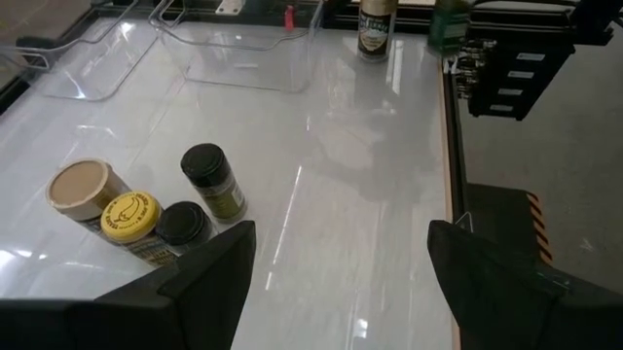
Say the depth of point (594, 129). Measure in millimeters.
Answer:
About 1535mm.
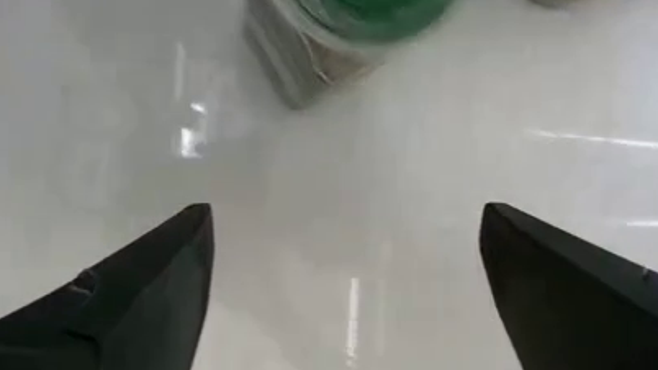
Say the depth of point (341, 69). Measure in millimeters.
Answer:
About 136mm.
